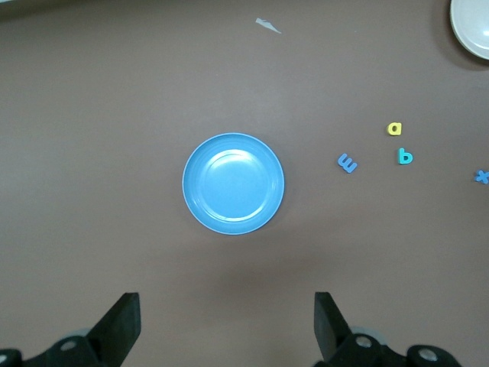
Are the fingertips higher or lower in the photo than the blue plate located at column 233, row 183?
Lower.

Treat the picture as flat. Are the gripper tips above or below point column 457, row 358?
Above.

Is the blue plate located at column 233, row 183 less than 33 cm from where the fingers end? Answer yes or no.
No.

